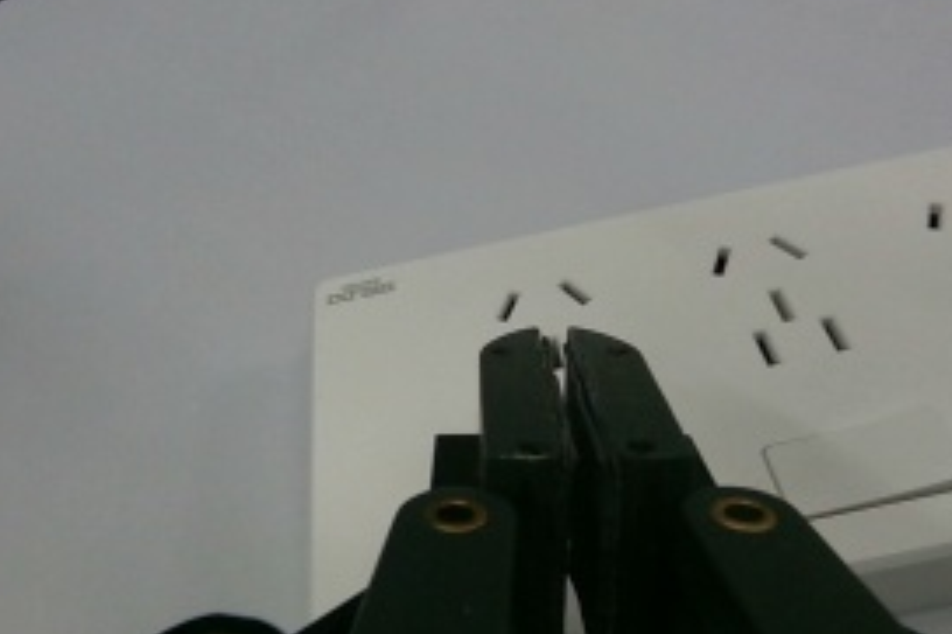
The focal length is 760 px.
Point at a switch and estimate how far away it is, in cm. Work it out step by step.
Location: (887, 460)
Endpoints: (859, 426), (880, 504)
Apparent size = sqrt((880 - 859)**2 + (504 - 426)**2) = 81 px
Physical size ~ 1.3 cm
Depth = focal length * physical size / apparent size = 760 * 1.3 / 81 = 12.2 cm
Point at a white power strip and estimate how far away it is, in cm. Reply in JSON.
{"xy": [925, 327], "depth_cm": 13.6}
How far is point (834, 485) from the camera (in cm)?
12.0
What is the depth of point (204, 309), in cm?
20.5
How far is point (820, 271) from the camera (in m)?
0.148
